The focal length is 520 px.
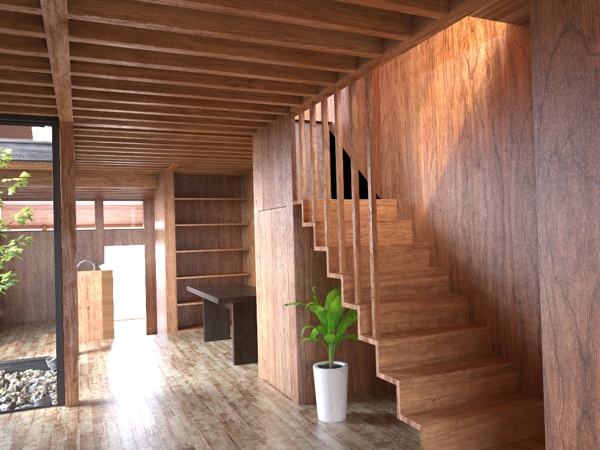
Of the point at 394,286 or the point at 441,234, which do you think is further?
the point at 441,234

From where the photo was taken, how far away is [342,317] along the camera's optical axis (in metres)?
3.82

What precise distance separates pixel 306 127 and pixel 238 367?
99.6 inches

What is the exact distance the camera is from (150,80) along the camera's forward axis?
3.18 m

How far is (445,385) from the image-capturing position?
2.88 metres

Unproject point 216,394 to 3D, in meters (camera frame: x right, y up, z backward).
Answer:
(-0.78, -1.41, -4.38)

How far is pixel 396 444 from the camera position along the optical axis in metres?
3.23

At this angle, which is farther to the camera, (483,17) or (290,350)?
(290,350)

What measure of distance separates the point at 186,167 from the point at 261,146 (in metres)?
2.74

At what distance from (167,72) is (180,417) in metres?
2.45

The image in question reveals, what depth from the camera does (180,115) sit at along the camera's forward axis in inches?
161

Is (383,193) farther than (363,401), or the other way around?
(383,193)

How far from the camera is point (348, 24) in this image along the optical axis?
2.45 m

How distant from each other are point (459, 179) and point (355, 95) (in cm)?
92

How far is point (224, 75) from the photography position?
335 cm

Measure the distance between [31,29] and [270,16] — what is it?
3.67 ft

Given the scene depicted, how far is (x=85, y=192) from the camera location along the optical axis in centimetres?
834

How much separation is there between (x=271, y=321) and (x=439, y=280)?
5.35 feet

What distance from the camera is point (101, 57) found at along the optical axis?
110 inches

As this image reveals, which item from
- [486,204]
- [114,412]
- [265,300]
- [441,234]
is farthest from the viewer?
[265,300]

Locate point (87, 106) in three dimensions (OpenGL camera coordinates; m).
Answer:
(-1.61, 0.89, -3.79)

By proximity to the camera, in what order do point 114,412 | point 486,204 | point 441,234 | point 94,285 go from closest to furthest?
1. point 486,204
2. point 441,234
3. point 114,412
4. point 94,285

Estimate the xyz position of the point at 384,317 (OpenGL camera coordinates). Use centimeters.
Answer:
(47, -55, -320)
